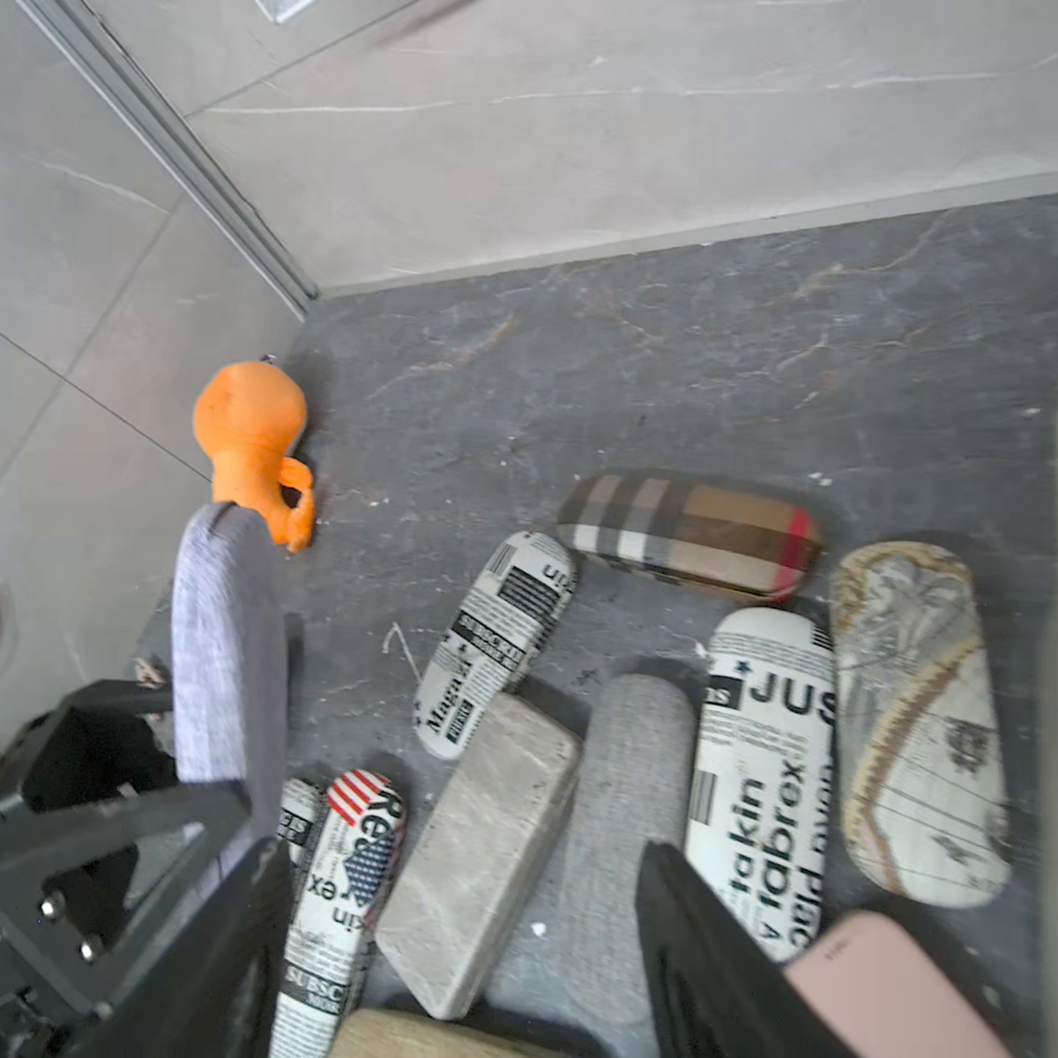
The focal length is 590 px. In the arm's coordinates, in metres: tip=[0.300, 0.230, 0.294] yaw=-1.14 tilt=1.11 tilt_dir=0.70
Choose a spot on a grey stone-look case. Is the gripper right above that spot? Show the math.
Grey stone-look case: pixel (479, 853)
Where the gripper would land: (728, 927)
Gap right in the image ≈ -0.126 m
Gap up in the image ≈ 0.033 m
Image right, in the arm's axes = (cos(yaw), sin(yaw)) = (cos(-1.14), sin(-1.14)) = (0.418, -0.909)
Image up, in the arm's axes = (-sin(yaw), cos(yaw)) = (0.909, 0.418)
Move = gap right × image right + gap up × image up = -0.126 × (0.418, -0.909) + 0.033 × (0.909, 0.418) = (-0.023, 0.128) m
New position = tip + move = (0.300, 0.230) + (-0.023, 0.128) = (0.277, 0.358) m
Distance to move = √((-0.023)² + 0.128²) = 0.130 m
Lined up (within 0.02 m)? 0.130 ≥ 0.02, so no
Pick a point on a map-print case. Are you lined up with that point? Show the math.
Map-print case: pixel (920, 724)
Where the gripper would land: (728, 927)
Gap right in the image ≈ 0.102 m
Gap up in the image ≈ 0.072 m
Image right, in the arm's axes = (cos(yaw), sin(yaw)) = (cos(-1.14), sin(-1.14)) = (0.418, -0.909)
Image up, in the arm's axes = (-sin(yaw), cos(yaw)) = (0.909, 0.418)
Move = gap right × image right + gap up × image up = 0.102 × (0.418, -0.909) + 0.072 × (0.909, 0.418) = (0.108, -0.063) m
New position = tip + move = (0.300, 0.230) + (0.108, -0.063) = (0.408, 0.167) m
Distance to move = √(0.108² + (-0.063)²) = 0.125 m
Lined up (within 0.02 m)? 0.125 ≥ 0.02, so no
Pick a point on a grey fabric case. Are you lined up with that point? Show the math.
Grey fabric case: pixel (626, 780)
Where the gripper would land: (728, 927)
Gap right in the image ≈ -0.034 m
Gap up in the image ≈ 0.062 m
Image right, in the arm's axes = (cos(yaw), sin(yaw)) = (cos(-1.14), sin(-1.14)) = (0.418, -0.909)
Image up, in the arm's axes = (-sin(yaw), cos(yaw)) = (0.909, 0.418)
Move = gap right × image right + gap up × image up = -0.034 × (0.418, -0.909) + 0.062 × (0.909, 0.418) = (0.042, 0.057) m
New position = tip + move = (0.300, 0.230) + (0.042, 0.057) = (0.342, 0.287) m
Distance to move = √(0.042² + 0.057²) = 0.071 m
Lined up (within 0.02 m)? 0.071 ≥ 0.02, so no
